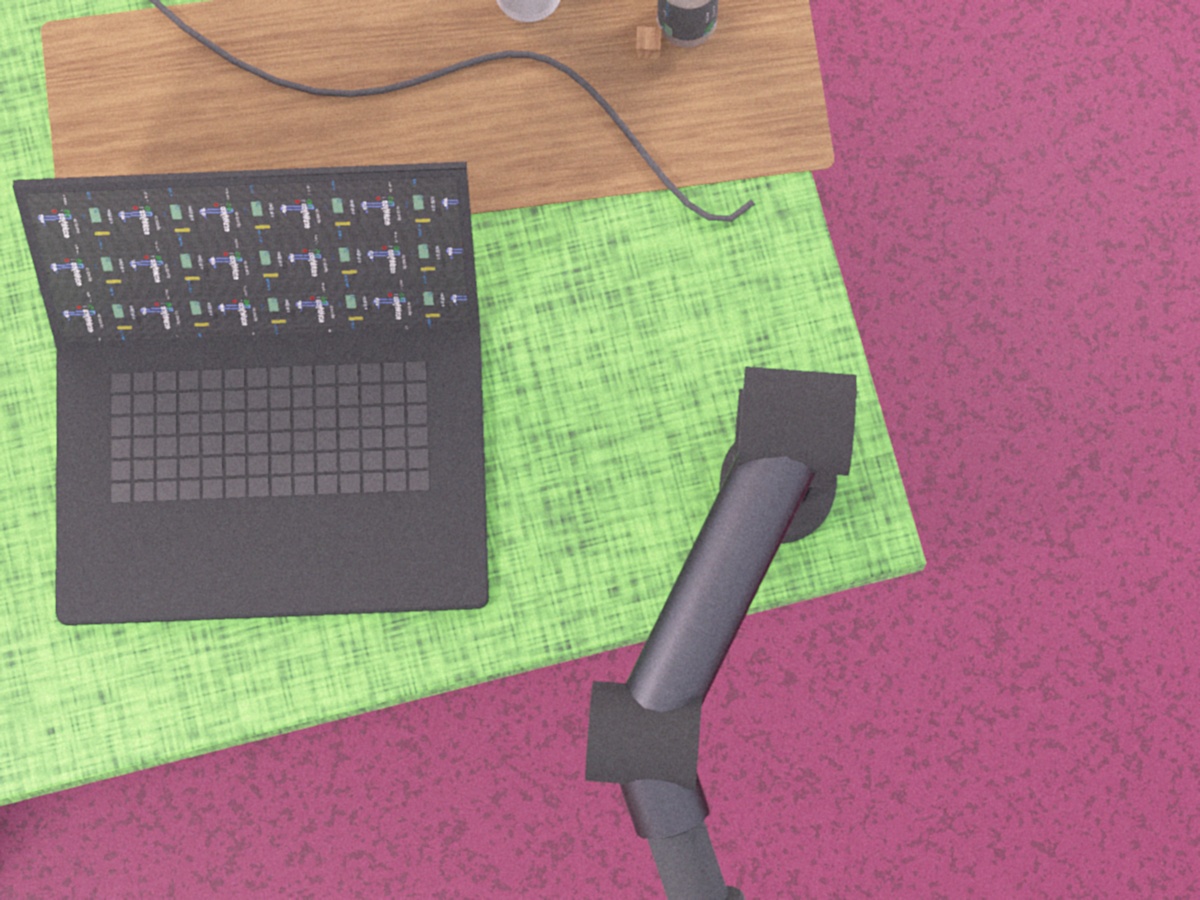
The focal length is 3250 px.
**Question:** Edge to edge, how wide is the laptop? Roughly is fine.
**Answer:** The width of the laptop is 0.4 metres.

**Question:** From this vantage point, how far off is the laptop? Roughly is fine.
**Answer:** Measured from the camera, the laptop is 2.7 metres away.

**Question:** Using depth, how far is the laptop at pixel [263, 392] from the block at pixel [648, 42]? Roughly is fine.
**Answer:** The distance separating the laptop at pixel [263, 392] and the block at pixel [648, 42] is roughly 0.4 metres.

